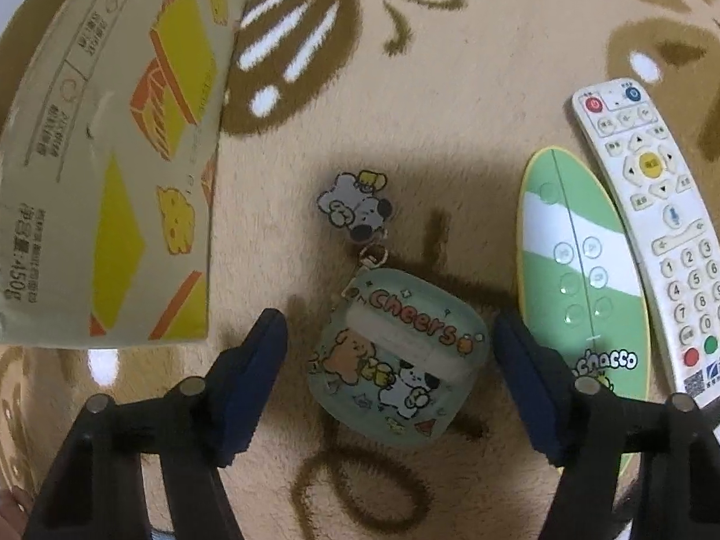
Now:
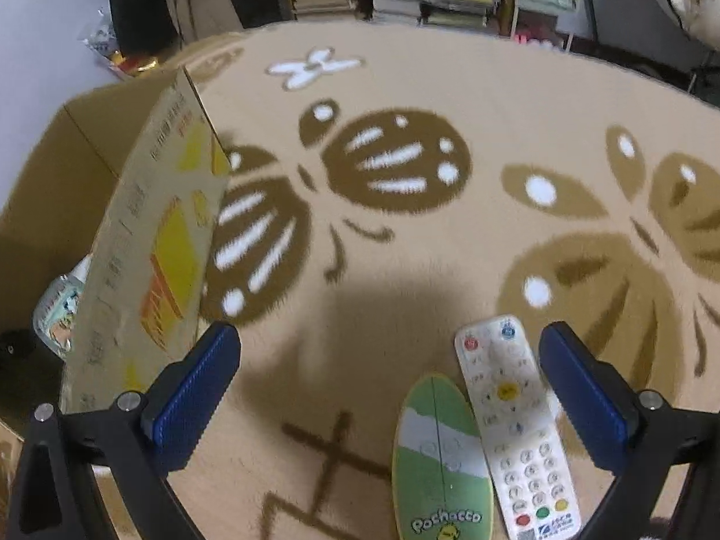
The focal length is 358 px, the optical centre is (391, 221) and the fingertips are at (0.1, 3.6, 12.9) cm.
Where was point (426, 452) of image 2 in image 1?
[561, 259]
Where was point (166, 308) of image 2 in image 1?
[172, 105]
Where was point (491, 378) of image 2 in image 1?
[628, 147]
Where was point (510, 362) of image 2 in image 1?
[645, 128]
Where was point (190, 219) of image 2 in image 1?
[205, 10]
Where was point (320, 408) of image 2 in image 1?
[401, 209]
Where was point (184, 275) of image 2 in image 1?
[197, 73]
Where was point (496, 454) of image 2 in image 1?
[653, 252]
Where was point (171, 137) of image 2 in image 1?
out of view
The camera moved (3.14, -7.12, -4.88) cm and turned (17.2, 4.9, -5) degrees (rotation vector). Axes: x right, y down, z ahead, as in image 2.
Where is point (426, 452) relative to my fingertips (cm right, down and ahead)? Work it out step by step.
In image 1: (561, 259)
Lens distortion: noticeable, but triangulation still works here
Without the rotation = (561, 259) rotated by (-17.2, -4.9, 5) degrees = (529, 386)
Parallax in x = 529 − 426 = 103 px
Pixels from centre = 529 − 391 = 138 px
Depth = (focal length × move right − pixels from centre × move ahead) ÷ parallax = (358 × 3.14 − 138 × (-4.88)) ÷ 103 = (1124.12 − (-673.44)) ÷ 103 = 1797.56 ÷ 103 = 17.5 cm
Right of the camera ≈ 2.0 cm
Down from the camera ≈ 13.4 cm
Offset = (right, down, depth) − fingertips = (2.0, 13.4, 17.5) − (0.1, 3.6, 12.9) = (1.9, 9.8, 4.6) cm
Between the fingers? no
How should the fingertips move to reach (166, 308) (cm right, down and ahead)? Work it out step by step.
In image 1: (172, 105)
Lens distortion: too large to triangulate
Estimated depth ≈ 17.6 cm
Right of the camera ≈ -13.2 cm
Down from the camera ≈ 5.1 cm
Offset = (right, down, depth) − fingertips = (-13.2, 5.1, 17.6) − (0.1, 3.6, 12.9) = (-13.3, 1.5, 4.7) cm
Between the fingers? no
